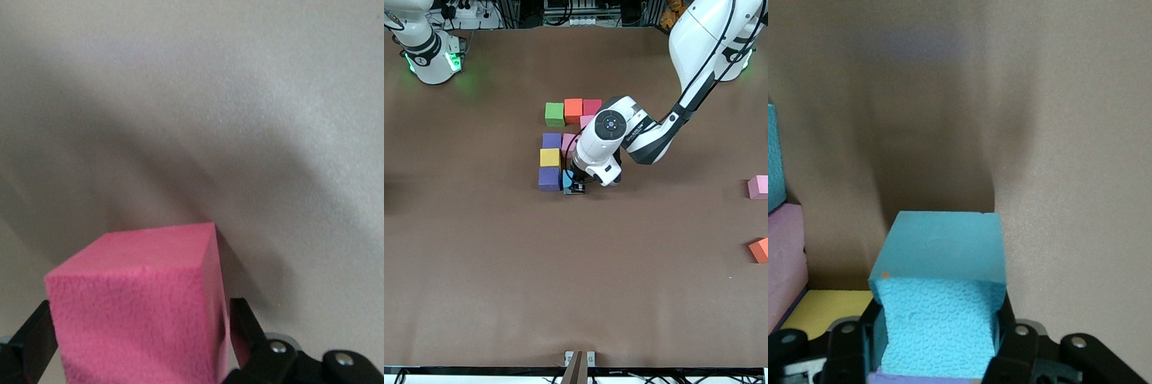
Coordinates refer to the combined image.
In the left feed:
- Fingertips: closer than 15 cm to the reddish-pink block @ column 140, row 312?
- Yes
